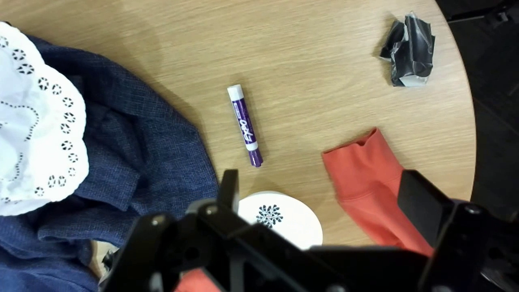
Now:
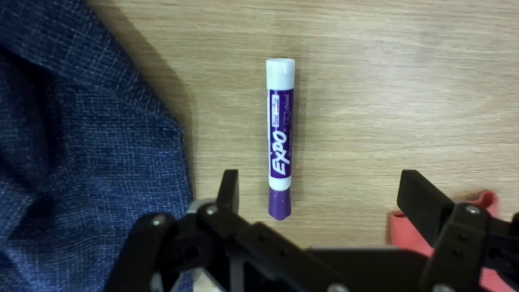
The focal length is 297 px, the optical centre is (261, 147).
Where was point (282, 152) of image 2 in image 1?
[246, 130]
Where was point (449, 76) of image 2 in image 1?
[324, 71]
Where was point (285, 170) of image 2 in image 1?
[251, 138]
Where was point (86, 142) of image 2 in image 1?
[156, 146]
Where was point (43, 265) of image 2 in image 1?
[149, 208]
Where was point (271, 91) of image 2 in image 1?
[233, 102]
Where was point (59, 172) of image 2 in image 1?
[147, 164]
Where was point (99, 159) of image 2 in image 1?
[164, 153]
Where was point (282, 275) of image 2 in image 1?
on the gripper
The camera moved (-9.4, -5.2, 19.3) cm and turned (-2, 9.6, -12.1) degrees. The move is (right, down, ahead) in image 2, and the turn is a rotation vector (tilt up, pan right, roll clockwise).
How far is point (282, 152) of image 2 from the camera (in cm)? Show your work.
Same point in image 1: (246, 130)
Lens distortion: small
Without the rotation = (246, 130) rotated by (2, -9.6, 12.1) degrees = (201, 111)
Parallax in x = 201 - 282 = -81 px
Pixels from centre = 201 - 261 = -60 px
Depth = (focal length · move right - pixels from centre · move ahead) / parallax = (297 · (-9.4) - (-60) · 19.3) / (-81) = (-2791.8 - (-1158)) / (-81) = -1633.8 / (-81) = 20.2 cm
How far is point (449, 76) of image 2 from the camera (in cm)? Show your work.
Same point in image 1: (324, 71)
Lens distortion: small
Without the rotation = (324, 71) rotated by (2, -9.6, 12.1) degrees = (289, 72)
Parallax in x = 289 - 449 = -160 px
Pixels from centre = 289 - 261 = 28 px
Depth = (focal length · move right - pixels from centre · move ahead) / parallax = (297 · (-9.4) - 28 · 19.3) / (-160) = (-2791.8 - 540.4) / (-160) = -3332.2 / (-160) = 20.8 cm
